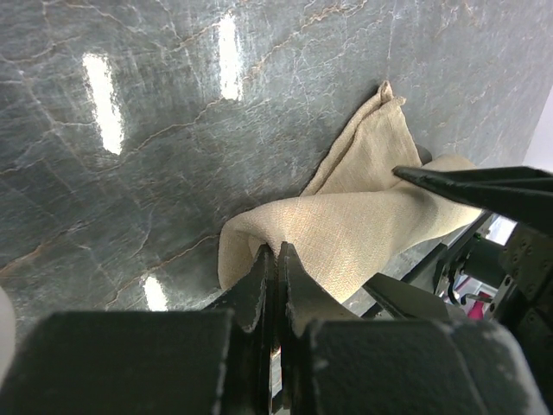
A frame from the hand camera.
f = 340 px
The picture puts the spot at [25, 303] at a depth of 10 cm.
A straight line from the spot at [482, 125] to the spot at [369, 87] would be 25 cm long.
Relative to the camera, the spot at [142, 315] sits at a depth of 3 cm.
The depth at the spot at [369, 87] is 19 cm.
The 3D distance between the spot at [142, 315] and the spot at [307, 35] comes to 14 cm.
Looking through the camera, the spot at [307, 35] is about 15 cm away.
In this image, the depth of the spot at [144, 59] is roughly 10 cm.
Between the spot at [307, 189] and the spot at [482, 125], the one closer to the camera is the spot at [307, 189].
